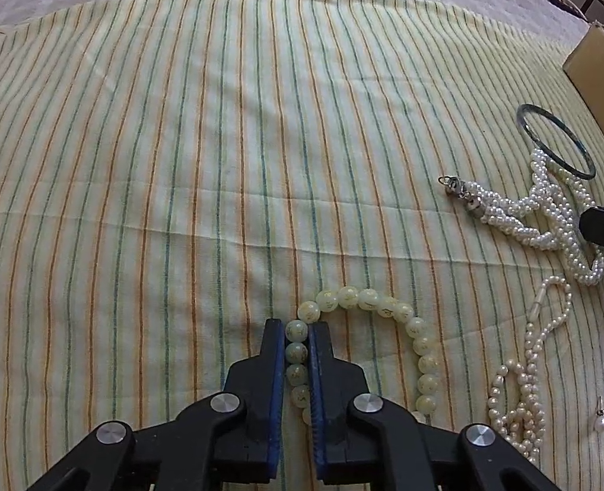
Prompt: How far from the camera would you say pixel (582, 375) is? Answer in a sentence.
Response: The camera sees pixel (582, 375) at a depth of 0.133 meters.

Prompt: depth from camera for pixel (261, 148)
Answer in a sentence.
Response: The distance between the camera and pixel (261, 148) comes out to 0.152 meters.

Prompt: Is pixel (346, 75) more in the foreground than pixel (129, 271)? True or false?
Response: False

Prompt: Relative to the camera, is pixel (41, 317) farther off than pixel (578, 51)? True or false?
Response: False

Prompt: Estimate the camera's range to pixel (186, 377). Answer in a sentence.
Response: Relative to the camera, pixel (186, 377) sits at a depth of 0.111 meters.

